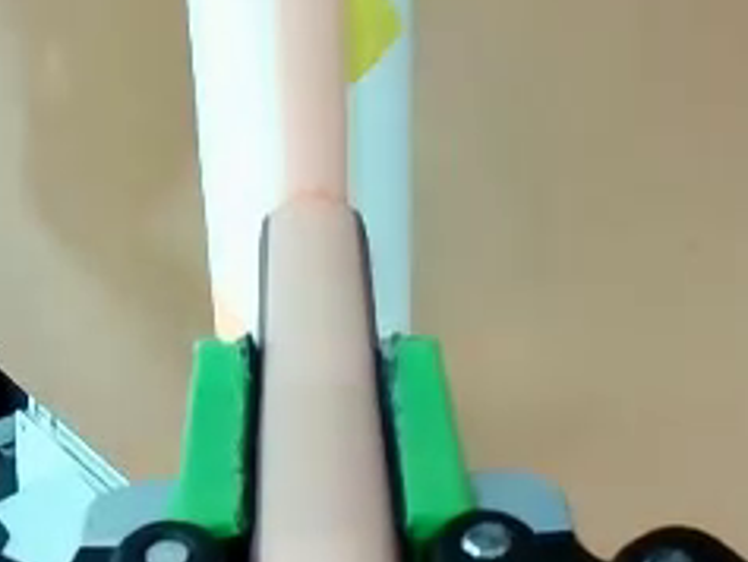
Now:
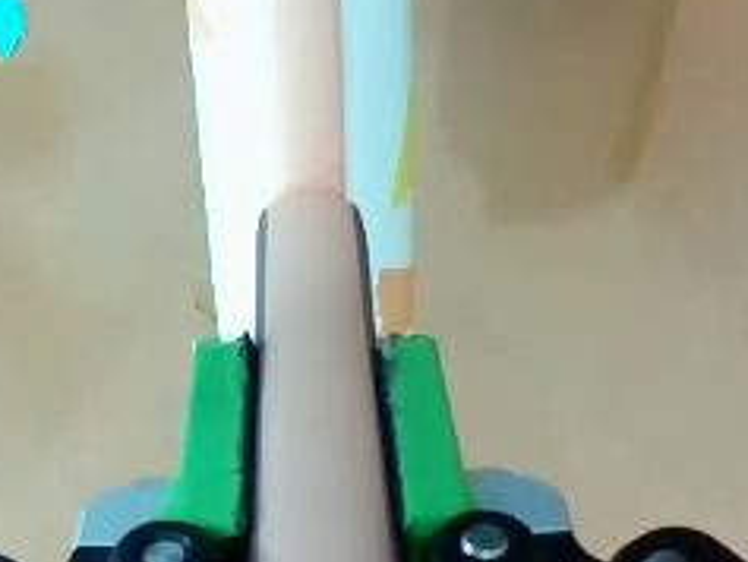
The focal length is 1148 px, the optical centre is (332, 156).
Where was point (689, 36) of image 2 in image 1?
out of view
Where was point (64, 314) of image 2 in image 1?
out of view
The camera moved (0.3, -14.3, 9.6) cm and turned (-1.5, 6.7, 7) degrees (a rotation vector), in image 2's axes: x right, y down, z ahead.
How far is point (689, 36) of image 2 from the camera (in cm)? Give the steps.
Same point in image 1: out of view, so can't triangulate
Estimated depth ≈ 24.7 cm
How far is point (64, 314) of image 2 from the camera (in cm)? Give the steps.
Same point in image 1: out of view, so can't triangulate
Estimated depth ≈ 43.2 cm
